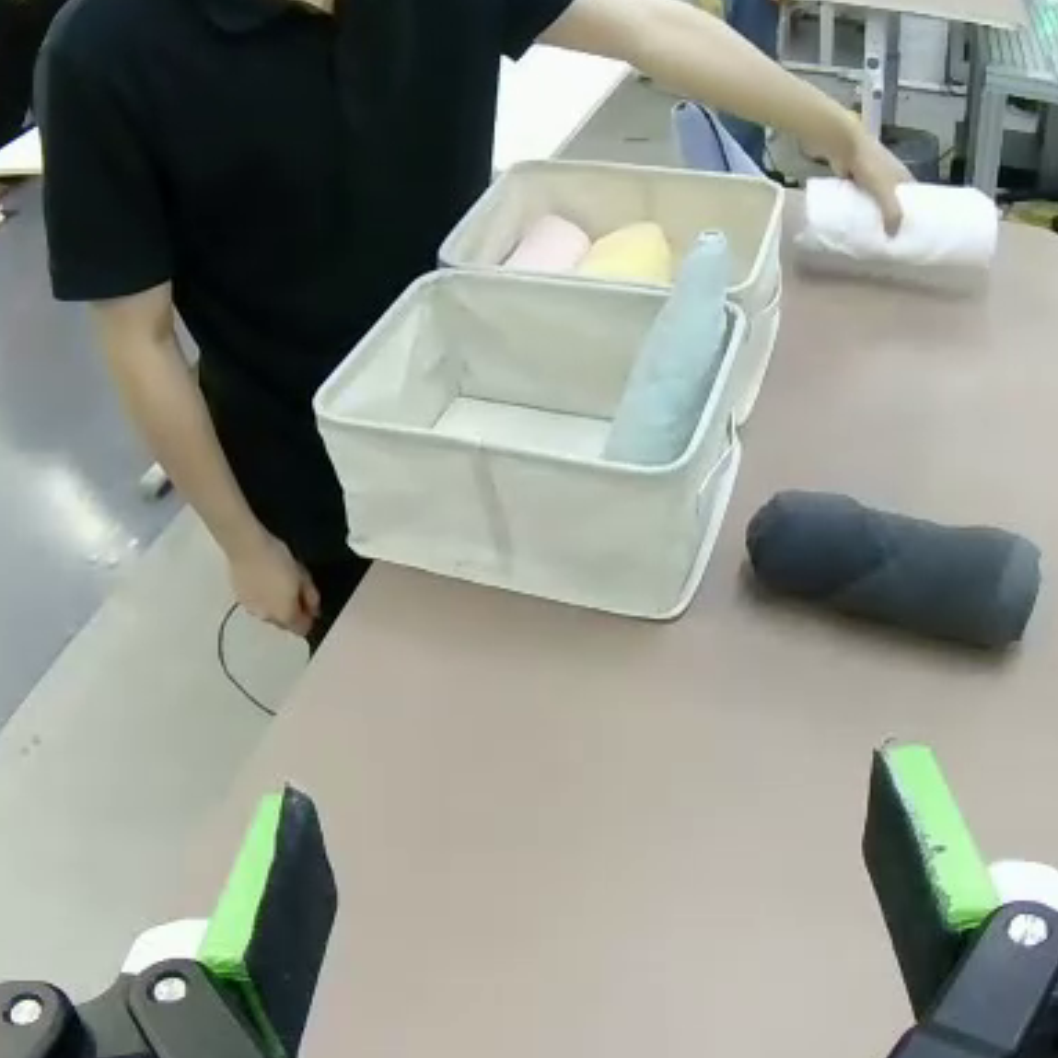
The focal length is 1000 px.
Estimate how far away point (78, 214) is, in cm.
70.7
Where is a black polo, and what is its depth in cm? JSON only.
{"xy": [263, 153], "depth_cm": 72.4}
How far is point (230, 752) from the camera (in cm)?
171.8
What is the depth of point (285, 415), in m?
0.918
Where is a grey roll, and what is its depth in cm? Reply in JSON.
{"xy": [946, 581], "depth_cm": 62.9}
